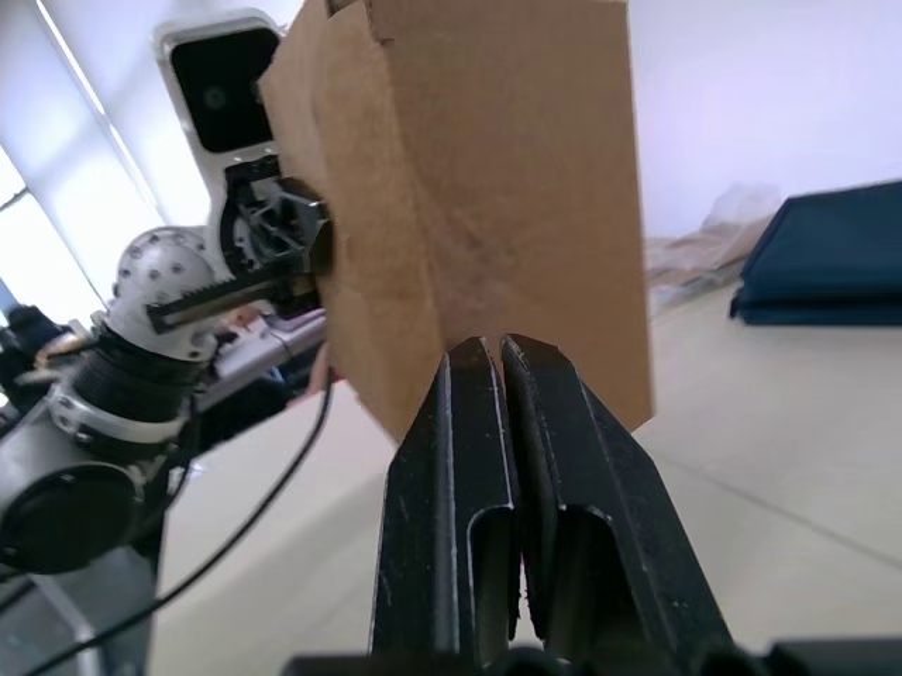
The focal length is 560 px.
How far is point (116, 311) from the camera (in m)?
0.258
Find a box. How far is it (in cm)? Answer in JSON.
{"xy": [461, 133], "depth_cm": 9.7}
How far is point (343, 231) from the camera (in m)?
0.132
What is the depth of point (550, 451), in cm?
6.4
